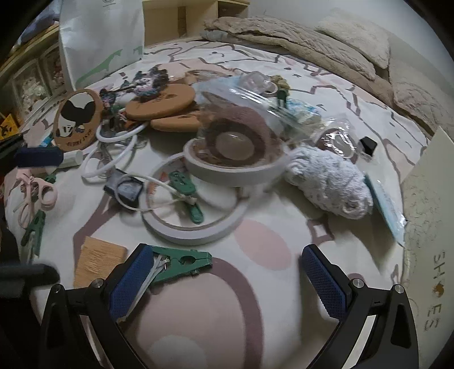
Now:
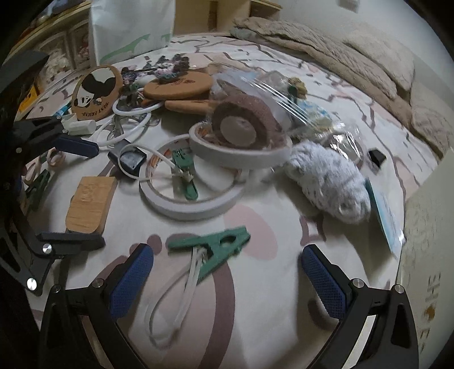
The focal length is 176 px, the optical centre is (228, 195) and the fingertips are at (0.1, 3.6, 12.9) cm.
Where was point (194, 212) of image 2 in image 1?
[205, 237]
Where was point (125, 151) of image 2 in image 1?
[121, 182]
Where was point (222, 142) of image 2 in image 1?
[218, 158]
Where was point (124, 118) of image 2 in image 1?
[110, 144]
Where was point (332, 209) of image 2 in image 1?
[336, 209]
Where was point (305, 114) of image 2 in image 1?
[296, 117]
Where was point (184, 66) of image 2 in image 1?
[163, 80]
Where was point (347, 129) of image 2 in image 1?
[338, 124]
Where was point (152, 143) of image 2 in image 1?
[146, 169]
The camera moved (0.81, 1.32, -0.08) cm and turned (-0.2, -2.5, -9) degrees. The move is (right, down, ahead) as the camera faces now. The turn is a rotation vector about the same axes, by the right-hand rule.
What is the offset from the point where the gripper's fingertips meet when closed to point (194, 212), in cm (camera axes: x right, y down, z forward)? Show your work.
Same point in image 1: (205, 237)
Lens distortion: small
Corrected for the turn = (205, 237) rotated by (0.2, 2.5, 9) degrees = (207, 233)
Shift in y = 233 - 212 = 21 px
Pixels from centre = 233 - 195 = 38 px
Depth = (focal length × move down - pixels from centre × move ahead) / shift = (176 × 1.32 - 38 × (-0.08)) / 21 = (232.32 - (-3.04)) / 21 = 235.36 / 21 = 11.2 cm
Right of the camera = (x - centre x) × depth / focal length = (194 - 228) × 11.2 / 176 = -2.2 cm
Down from the camera = (y - centre y) × depth / focal length = (212 - 195) × 11.2 / 176 = 1.1 cm
Offset = (right, down, depth) - fingertips = (-2.2, 1.1, 11.2) - (0.1, 3.6, 12.9) = (-2.3, -2.5, -1.7) cm
Between the fingers? no
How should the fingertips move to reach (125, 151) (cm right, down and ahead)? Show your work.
Same point in image 1: (121, 182)
Lens distortion: too large to triangulate
Depth ≈ 12.3 cm
Right of the camera ≈ -8.5 cm
Down from the camera ≈ -3.6 cm
Offset = (right, down, depth) - fingertips = (-8.5, -3.6, 12.3) - (0.1, 3.6, 12.9) = (-8.6, -7.2, -0.6) cm
Between the fingers? no
